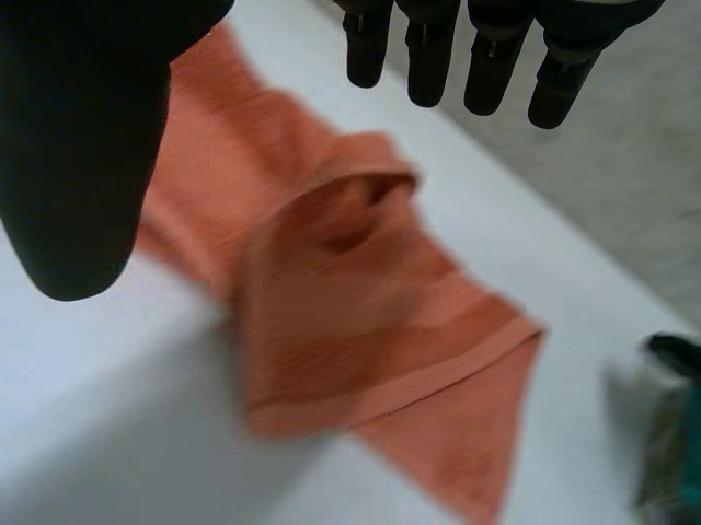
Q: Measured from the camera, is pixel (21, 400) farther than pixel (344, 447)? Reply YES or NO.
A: NO
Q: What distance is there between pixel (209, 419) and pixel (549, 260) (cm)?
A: Around 41.7 centimetres.
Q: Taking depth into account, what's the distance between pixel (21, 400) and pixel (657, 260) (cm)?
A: I'd say 68.3 centimetres.
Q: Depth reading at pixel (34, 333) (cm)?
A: Estimated at 17.3 centimetres.
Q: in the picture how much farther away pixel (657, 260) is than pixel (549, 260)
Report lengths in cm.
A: 9.4 centimetres more distance.
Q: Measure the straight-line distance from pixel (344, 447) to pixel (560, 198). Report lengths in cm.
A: Roughly 54.4 centimetres in a straight line.
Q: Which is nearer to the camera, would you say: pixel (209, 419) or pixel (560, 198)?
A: That's pixel (209, 419).
